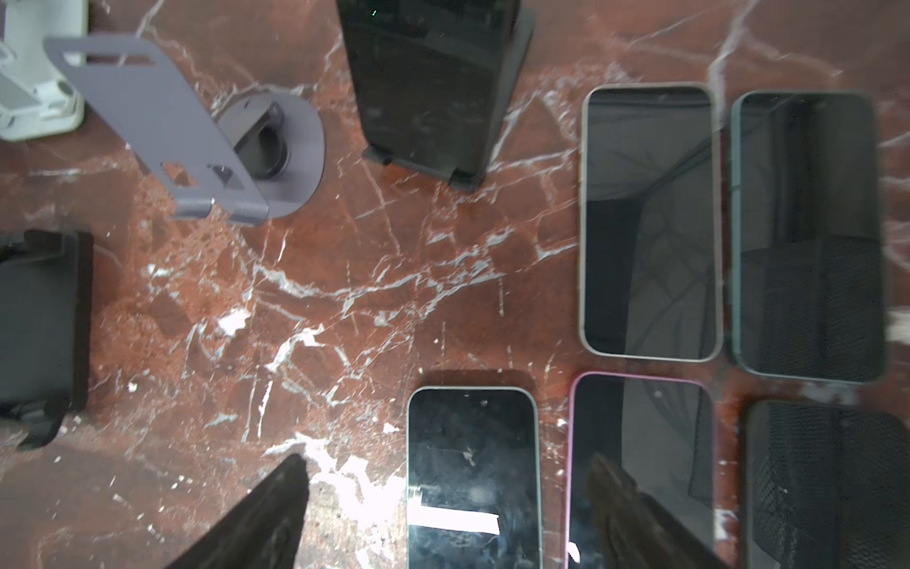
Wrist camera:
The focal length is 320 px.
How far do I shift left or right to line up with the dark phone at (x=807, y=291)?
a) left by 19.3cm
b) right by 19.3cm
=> b
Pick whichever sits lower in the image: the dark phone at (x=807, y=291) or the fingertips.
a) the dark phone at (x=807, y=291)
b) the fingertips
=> b
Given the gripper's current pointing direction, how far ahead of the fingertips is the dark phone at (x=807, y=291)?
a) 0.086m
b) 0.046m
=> a
